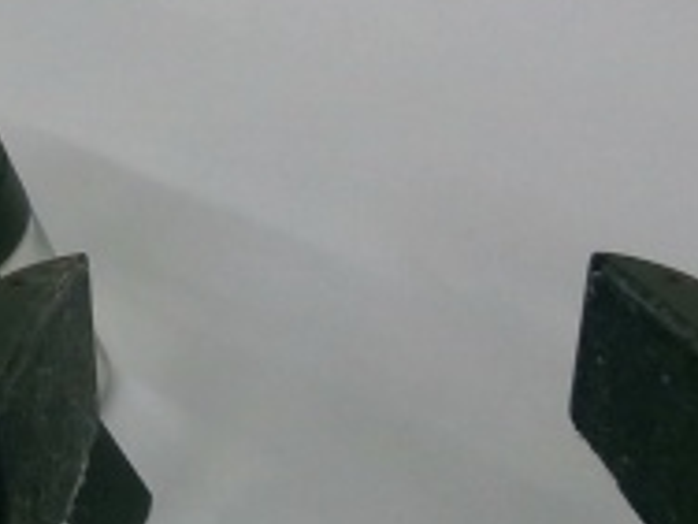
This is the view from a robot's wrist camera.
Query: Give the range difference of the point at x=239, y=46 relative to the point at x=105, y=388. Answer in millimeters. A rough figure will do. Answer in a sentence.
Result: The range offset of the point at x=239, y=46 beyond the point at x=105, y=388 is 79 millimetres.
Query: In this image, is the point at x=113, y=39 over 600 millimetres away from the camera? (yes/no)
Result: No
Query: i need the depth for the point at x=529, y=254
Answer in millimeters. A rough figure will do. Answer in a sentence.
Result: In camera coordinates, the point at x=529, y=254 has a depth of 212 millimetres.
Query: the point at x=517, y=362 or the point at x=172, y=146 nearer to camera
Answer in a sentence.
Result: Comparing how far the point at x=517, y=362 and the point at x=172, y=146 are from the camera, the nearer is the point at x=517, y=362.
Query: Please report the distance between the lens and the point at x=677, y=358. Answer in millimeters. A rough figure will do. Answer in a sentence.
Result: The point at x=677, y=358 has a depth from the camera of 84 millimetres.
